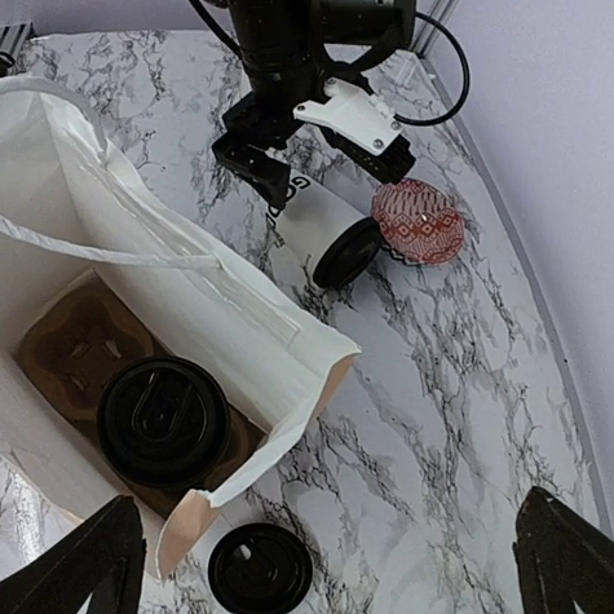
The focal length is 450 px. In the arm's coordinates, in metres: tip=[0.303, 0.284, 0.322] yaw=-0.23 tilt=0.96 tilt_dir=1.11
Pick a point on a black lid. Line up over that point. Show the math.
Black lid: pixel (261, 562)
Spot straight below the gripper: (220, 511)
Offset right in the picture ≈ 0.036 m
Offset up in the picture ≈ -0.045 m
Picture right, in the arm's axes = (cos(yaw), sin(yaw)) = (cos(-0.23), sin(-0.23)) = (0.974, -0.228)
Picture up, in the arm's axes = (-sin(yaw), cos(yaw)) = (0.228, 0.974)
Move = offset right * picture right + offset up * picture up = 0.036 * (0.974, -0.228) + (-0.045) * (0.228, 0.974) = (0.025, -0.052) m
Goal = tip + move = (0.303, 0.284) + (0.025, -0.052) = (0.328, 0.232) m
Distance to move = sqrt(0.025^2 + (-0.052)^2) = 0.058 m
Lined up before the move (within 0.02 m)? 0.058 >= 0.02, so no
